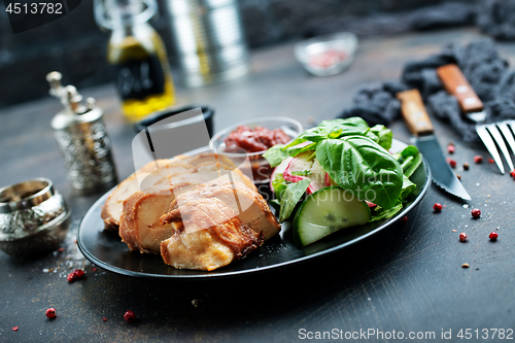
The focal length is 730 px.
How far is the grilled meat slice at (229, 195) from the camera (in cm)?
52.1
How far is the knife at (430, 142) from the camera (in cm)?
66.0
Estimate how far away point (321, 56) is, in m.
0.991
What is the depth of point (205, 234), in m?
0.502
